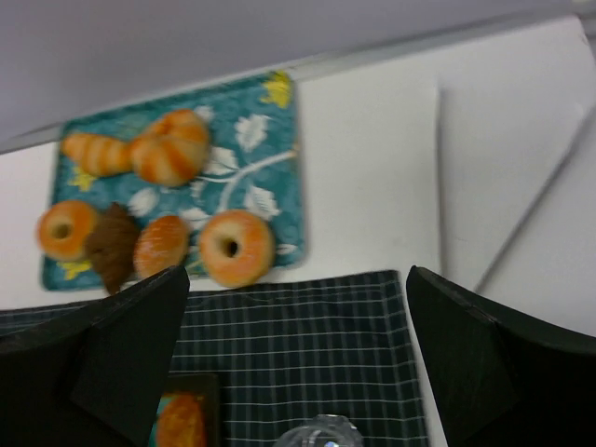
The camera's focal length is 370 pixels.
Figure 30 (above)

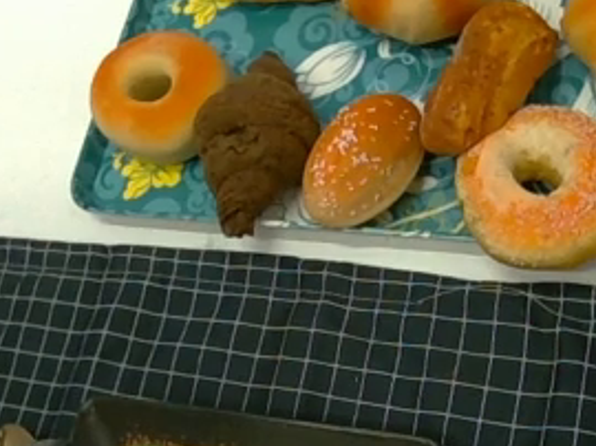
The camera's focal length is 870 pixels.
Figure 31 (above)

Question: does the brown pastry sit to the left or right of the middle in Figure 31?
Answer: right

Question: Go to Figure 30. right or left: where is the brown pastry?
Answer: left

